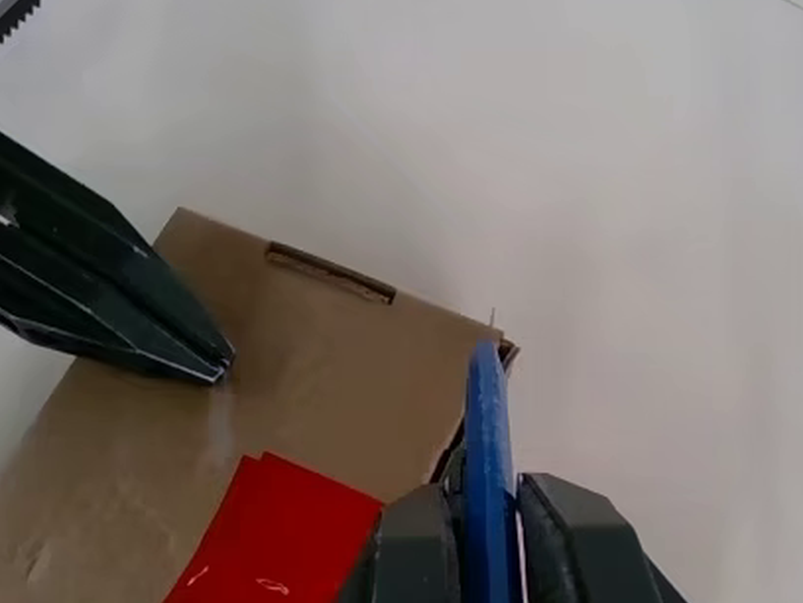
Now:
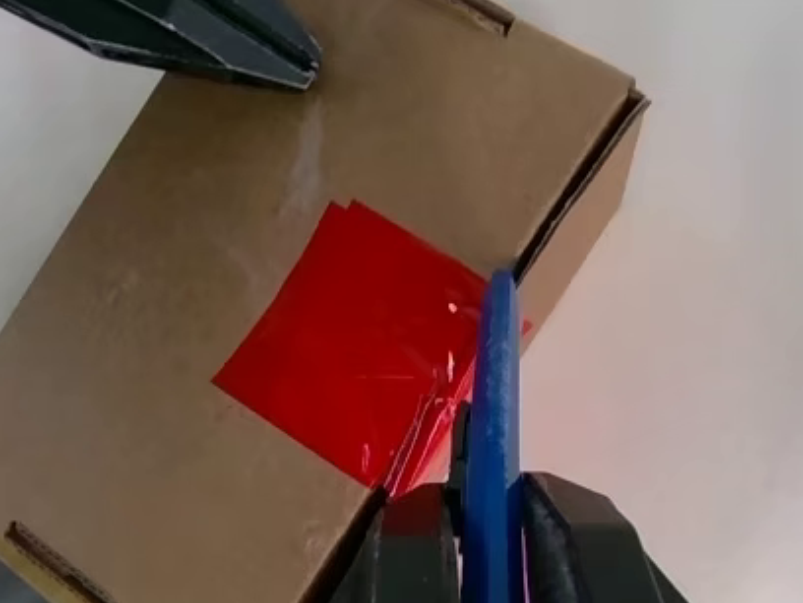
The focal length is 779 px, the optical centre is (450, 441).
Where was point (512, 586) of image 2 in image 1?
on the gripper
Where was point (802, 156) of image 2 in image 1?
[637, 494]
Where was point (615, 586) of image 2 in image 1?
on the gripper
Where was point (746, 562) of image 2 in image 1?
out of view
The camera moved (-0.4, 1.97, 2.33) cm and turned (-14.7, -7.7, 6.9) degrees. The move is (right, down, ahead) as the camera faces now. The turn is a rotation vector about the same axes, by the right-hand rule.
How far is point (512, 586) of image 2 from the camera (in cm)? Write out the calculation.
Same point in image 1: it moves with the camera, so can't triangulate
Depth ≈ 8.0 cm
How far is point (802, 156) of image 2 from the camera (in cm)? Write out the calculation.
Same point in image 1: (637, 494)
Lens distortion: small
Corrected for the turn = (637, 494) rotated by (14.7, 7.7, -6.9) degrees = (750, 259)
Disparity in y = 259 − 156 = 103 px
Pixels from centre = 259 − 441 = -182 px
Depth = (focal length × move down − pixels from centre × move ahead) / disparity = (779 × 1.97 − (-182) × 2.33) / 103 = (1534.63 − (-424.06)) / 103 = 1958.69 / 103 = 19.0 cm
